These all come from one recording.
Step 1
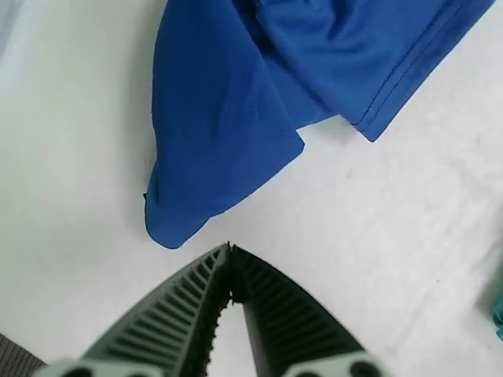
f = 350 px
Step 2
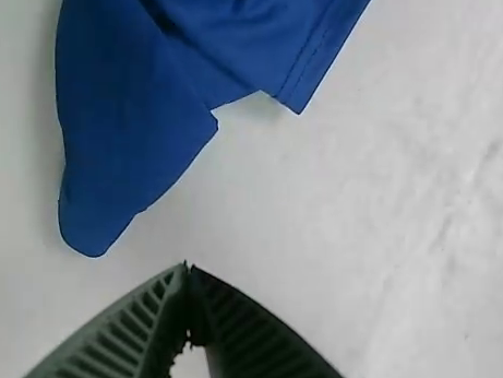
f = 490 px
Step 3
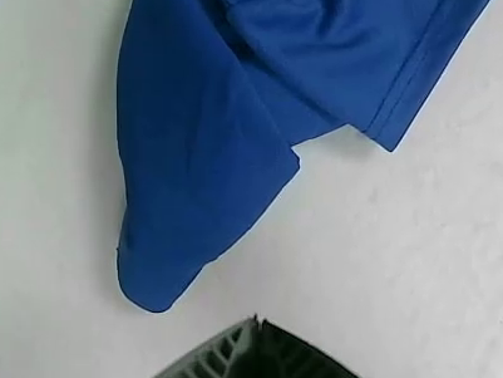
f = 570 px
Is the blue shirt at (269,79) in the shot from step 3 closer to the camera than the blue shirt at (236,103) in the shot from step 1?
no
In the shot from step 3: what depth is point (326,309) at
28.5 centimetres
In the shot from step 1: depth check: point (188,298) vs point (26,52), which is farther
point (26,52)
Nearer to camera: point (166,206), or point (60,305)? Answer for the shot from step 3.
point (166,206)
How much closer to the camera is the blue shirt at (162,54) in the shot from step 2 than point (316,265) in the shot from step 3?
5.0 centimetres
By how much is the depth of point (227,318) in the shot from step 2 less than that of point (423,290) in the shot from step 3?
16.5 centimetres
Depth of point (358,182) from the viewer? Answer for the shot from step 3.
28.6 centimetres
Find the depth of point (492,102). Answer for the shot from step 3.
27.2 centimetres
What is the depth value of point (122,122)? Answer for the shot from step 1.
25.0 centimetres
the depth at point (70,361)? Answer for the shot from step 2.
9.0 centimetres
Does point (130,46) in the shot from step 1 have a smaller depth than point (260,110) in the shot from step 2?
yes
